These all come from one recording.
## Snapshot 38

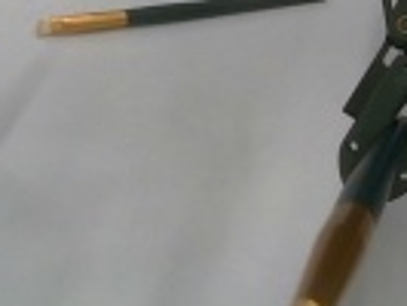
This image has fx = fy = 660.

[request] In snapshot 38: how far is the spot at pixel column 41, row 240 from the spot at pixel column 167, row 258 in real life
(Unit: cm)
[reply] Around 4.5 cm.
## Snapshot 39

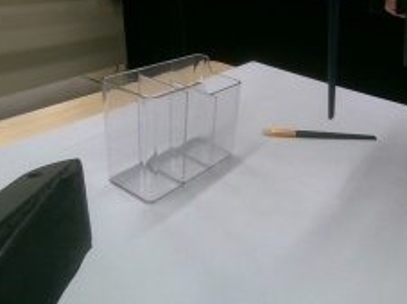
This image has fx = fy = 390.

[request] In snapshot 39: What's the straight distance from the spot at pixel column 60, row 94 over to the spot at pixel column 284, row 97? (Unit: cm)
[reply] Around 142.7 cm.
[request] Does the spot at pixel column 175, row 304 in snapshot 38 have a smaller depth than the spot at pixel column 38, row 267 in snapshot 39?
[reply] No.
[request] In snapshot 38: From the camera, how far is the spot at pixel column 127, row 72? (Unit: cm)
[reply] Around 29.3 cm.
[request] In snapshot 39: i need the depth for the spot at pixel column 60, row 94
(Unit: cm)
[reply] Around 178.6 cm.
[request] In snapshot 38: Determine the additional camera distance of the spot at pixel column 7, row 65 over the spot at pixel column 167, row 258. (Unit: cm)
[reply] Around 4.2 cm.
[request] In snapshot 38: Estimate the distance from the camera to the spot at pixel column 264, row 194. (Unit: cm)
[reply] Around 26.6 cm.
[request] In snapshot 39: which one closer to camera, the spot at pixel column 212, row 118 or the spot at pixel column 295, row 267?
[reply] The spot at pixel column 295, row 267.
